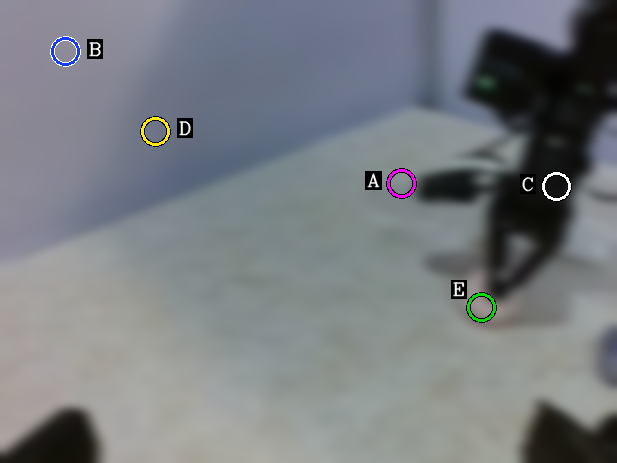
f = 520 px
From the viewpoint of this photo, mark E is 442 mm away.
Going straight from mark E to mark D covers 441 mm.
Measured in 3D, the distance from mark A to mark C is 297 mm.
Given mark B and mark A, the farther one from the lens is mark A.
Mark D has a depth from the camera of 634 mm.
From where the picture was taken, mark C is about 390 mm away.
